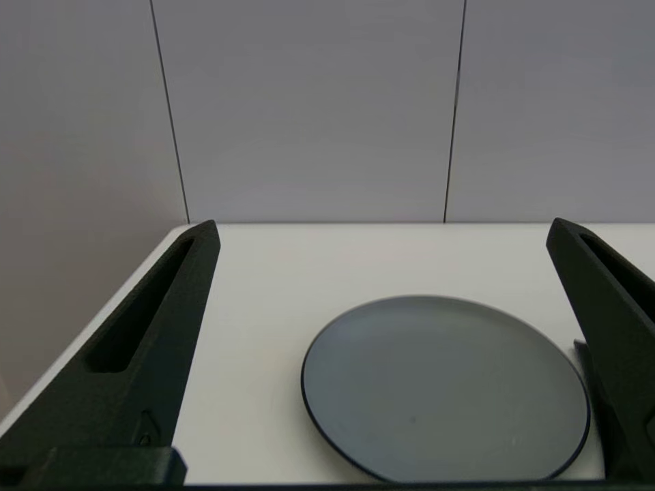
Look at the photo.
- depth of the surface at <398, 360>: 15.4 inches.
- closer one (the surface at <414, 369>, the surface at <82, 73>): The surface at <414, 369>.
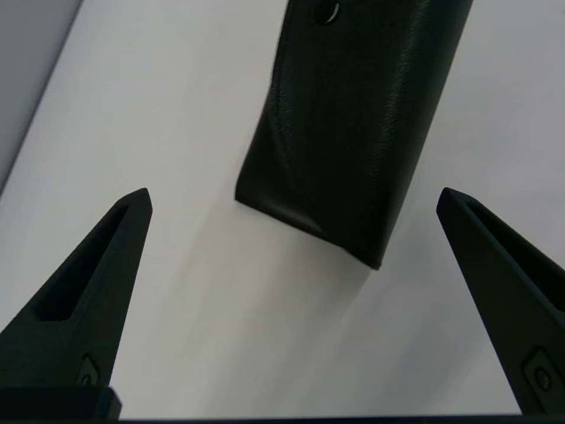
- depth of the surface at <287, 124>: 5.6 inches.
